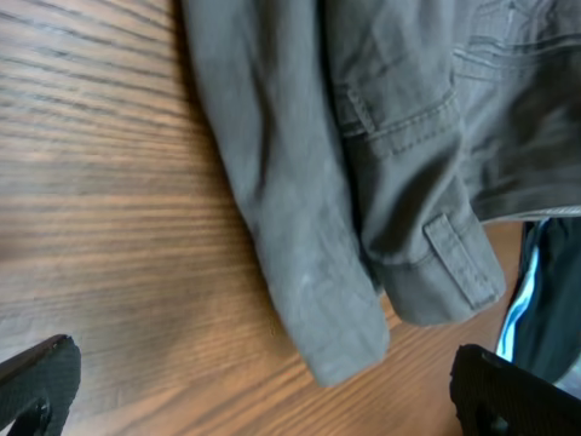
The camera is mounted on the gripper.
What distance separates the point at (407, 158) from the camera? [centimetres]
16.0 centimetres

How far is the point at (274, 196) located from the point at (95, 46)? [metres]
0.078 metres

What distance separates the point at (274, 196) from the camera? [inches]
6.0 inches

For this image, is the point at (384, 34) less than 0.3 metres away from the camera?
yes

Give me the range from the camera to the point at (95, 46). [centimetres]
11.4 centimetres

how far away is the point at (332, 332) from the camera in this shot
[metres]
0.179 metres

